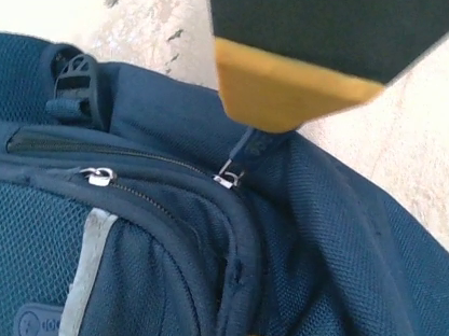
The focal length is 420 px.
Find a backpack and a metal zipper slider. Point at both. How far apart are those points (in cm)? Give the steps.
Backpack: at (58, 237), depth ≈ 12.9 cm
Metal zipper slider: at (104, 180), depth ≈ 13.2 cm
Offset in the image plane ≈ 2.2 cm
Depth offset = 13.2 − 12.9 = 0.3 cm
Straight-line distance = √(offset in the image plane² + depth offset²) = √(2.2² + 0.3²) = 2.2 cm
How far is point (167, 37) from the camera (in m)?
0.258
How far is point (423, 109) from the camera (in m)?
0.175
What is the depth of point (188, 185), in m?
0.127
